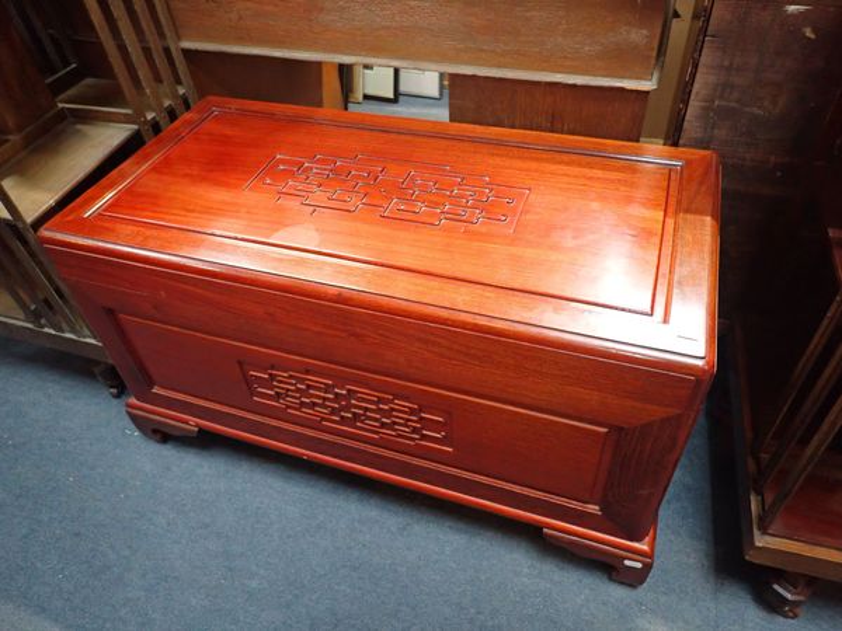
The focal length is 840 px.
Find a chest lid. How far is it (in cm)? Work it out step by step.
Position in the image: (423, 216)
Endpoints: (86, 194), (714, 250)
Apparent size = sqrt((714 - 86)^2 + (250 - 194)^2) = 630 px
True size: about 94.2 cm
Depth = focal length * true size / apparent size = 840 * 94.2 / 630 = 125.6 cm
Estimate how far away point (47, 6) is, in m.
1.687
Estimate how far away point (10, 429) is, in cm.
168.9
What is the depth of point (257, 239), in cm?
123.0
